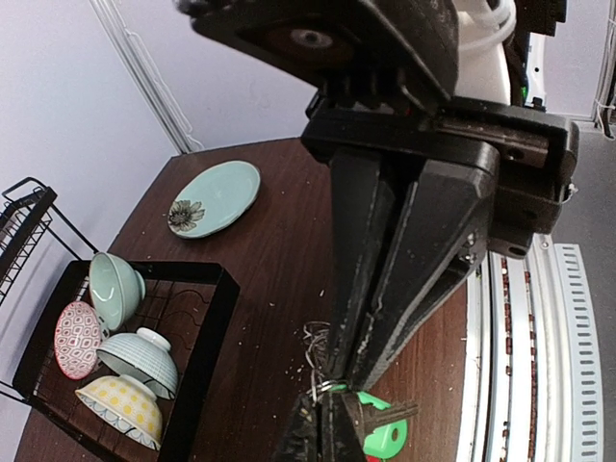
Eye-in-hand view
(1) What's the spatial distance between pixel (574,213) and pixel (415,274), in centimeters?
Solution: Straight line: 44 cm.
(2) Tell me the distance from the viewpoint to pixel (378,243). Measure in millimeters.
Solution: Roughly 104 mm from the viewpoint.
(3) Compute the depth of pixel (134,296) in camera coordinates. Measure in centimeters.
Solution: Approximately 41 cm.
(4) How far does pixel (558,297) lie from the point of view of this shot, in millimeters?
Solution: Its depth is about 307 mm.
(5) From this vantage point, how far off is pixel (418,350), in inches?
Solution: It's 13 in away.
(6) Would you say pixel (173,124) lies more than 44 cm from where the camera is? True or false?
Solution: true
